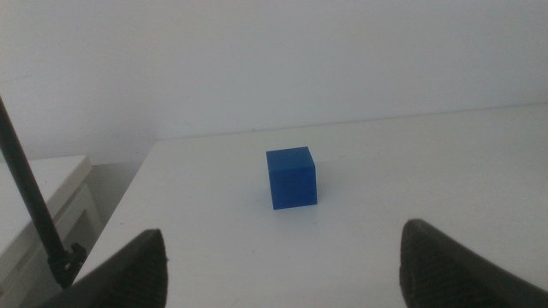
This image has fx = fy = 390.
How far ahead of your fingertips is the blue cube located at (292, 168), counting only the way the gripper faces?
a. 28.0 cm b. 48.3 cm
a
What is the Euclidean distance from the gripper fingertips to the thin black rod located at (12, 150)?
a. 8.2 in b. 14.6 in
b
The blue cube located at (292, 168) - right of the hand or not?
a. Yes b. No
a
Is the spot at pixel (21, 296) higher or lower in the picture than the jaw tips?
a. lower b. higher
a
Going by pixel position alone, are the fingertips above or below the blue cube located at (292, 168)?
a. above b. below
b
